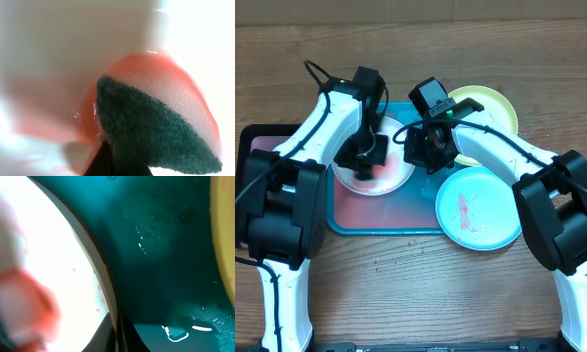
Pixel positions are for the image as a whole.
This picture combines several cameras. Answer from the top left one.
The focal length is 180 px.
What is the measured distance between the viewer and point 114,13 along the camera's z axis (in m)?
0.06

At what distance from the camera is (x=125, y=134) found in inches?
2.83

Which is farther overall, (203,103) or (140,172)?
(203,103)

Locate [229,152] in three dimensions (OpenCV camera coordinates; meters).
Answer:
(0.065, 0.037, 0.100)

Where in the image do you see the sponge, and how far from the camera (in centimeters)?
(160,124), 7.2 centimeters

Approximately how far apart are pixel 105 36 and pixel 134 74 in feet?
0.06

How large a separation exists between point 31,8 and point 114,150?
63 millimetres

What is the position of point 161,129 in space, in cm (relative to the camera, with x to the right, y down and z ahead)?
(1.8, 1.7, 7.2)

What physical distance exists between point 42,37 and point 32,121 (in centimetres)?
4.5

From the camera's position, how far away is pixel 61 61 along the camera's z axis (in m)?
0.07

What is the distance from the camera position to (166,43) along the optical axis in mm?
68

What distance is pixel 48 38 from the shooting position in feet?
0.22

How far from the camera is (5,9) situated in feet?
0.21

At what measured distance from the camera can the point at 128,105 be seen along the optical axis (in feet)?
0.24

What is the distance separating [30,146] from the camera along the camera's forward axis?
99 millimetres

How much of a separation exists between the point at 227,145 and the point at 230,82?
0.04 m
